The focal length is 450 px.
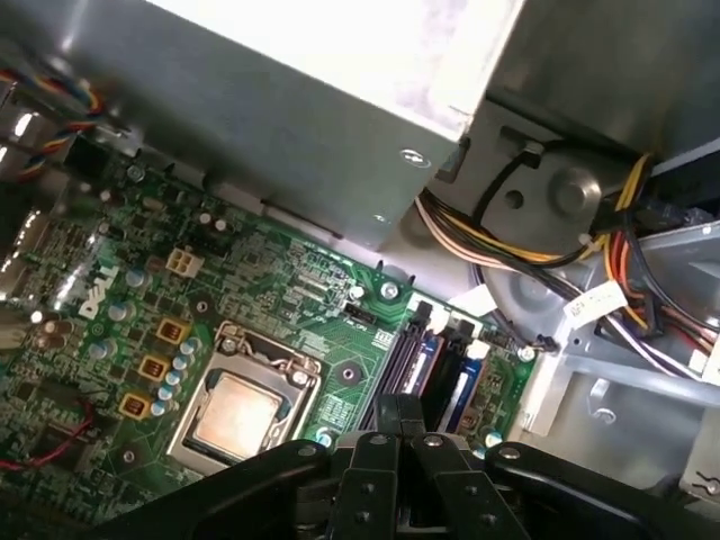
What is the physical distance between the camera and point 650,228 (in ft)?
0.547

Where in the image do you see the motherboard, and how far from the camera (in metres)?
[336, 293], 0.210 metres

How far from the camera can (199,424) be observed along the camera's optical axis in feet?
0.650

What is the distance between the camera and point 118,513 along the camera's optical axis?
198 millimetres

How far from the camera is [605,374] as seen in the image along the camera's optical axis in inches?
7.08

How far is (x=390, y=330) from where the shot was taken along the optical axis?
210 mm

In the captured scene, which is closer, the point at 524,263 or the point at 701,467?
the point at 701,467

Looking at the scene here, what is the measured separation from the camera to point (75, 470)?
197 mm

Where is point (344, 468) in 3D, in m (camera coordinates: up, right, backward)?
(-0.048, -0.004, -0.111)

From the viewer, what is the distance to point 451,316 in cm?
20.0

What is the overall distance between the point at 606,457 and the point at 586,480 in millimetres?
164

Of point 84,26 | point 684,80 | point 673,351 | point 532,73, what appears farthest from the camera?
point 673,351

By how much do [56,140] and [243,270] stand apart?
0.297 ft

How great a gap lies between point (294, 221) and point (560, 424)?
171 mm

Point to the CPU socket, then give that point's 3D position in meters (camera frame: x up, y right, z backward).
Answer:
(242, 410), at (-0.061, -0.053, -0.199)

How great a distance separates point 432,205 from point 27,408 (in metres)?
0.206

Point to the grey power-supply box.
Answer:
(280, 102)

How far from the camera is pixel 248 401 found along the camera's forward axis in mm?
200

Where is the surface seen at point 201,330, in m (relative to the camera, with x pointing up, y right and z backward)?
(-0.025, -0.073, -0.204)

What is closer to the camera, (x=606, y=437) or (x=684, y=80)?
(x=684, y=80)
